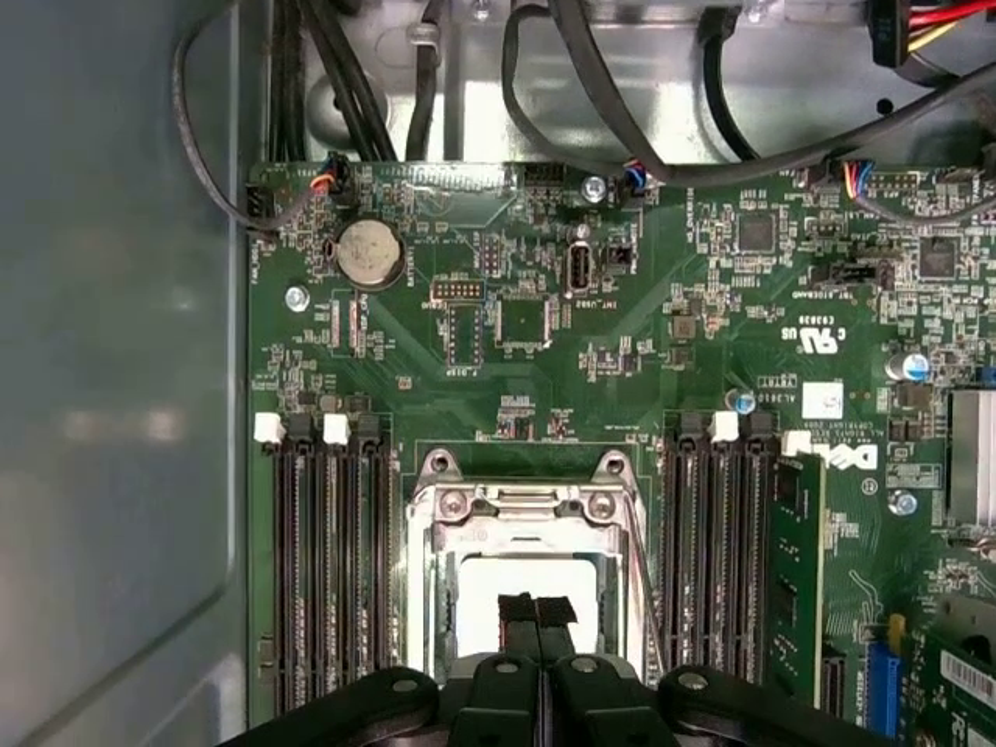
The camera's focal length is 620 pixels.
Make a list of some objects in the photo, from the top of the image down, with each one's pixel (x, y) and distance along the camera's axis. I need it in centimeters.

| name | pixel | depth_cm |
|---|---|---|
| black cable | [716, 25] | 19.9 |
| black cable | [575, 30] | 13.0 |
| black cable | [427, 56] | 20.9 |
| black cable | [509, 58] | 20.3 |
| black cable | [354, 73] | 20.4 |
| black cable | [179, 105] | 15.4 |
| black cable | [357, 125] | 20.5 |
| silver screw | [593, 189] | 19.5 |
| silver screw | [296, 298] | 19.6 |
| green circuit board | [505, 319] | 19.7 |
| black RAM slot | [761, 445] | 18.3 |
| silver screw | [903, 503] | 19.4 |
| silver screw | [453, 503] | 19.2 |
| silver screw | [601, 506] | 19.1 |
| black RAM slot | [725, 539] | 19.3 |
| silver screw | [690, 680] | 10.7 |

